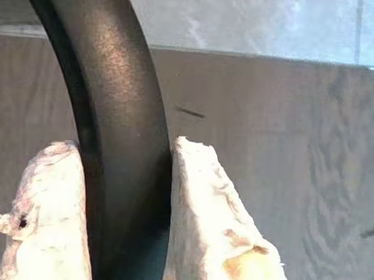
- Compute the depth of the spot at (307, 99) in camera coordinates.
- 1015 mm
- I want to know how far the spot at (363, 145) is from the spot at (307, 99).
- 158 mm
- From the camera, how far is the spot at (253, 117)?
- 963 mm
